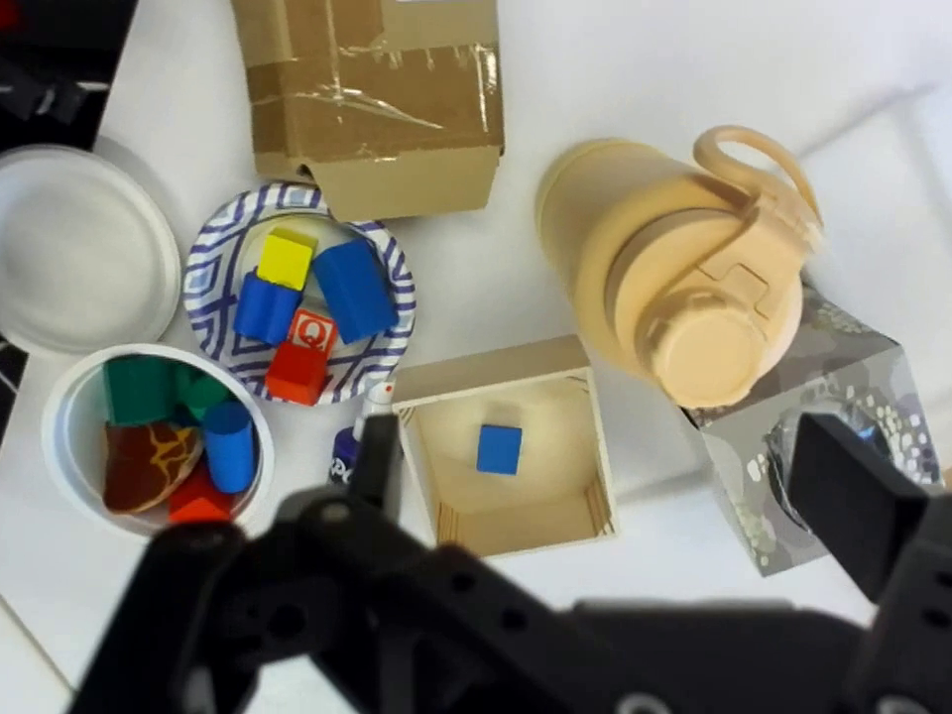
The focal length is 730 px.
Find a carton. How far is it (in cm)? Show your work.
Location: (374, 70)
Opposite edges: (252, 110), (502, 110)
Size in pixels = 502 - 252 = 250 px
Actual size ≈ 14.3 cm
Distance from the camera = focal length × actual size / size in pixels = 730 × 14.3 / 250 = 41.8 cm
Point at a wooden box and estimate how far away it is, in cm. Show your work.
Location: (541, 494)
Opposite edges: (486, 353), (525, 550)
Size in pixels = √((525 - 486)² + (550 - 353)²) = 201 px
Actual size ≈ 14.0 cm
Distance from the camera = focal length × actual size / size in pixels = 730 × 14.0 / 201 = 50.8 cm
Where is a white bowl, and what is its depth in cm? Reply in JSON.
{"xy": [74, 417], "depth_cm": 48.9}
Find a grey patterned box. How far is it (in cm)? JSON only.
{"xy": [841, 373], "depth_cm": 38.0}
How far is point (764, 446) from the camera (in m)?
0.393
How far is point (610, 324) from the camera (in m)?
0.312
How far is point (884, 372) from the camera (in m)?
0.377
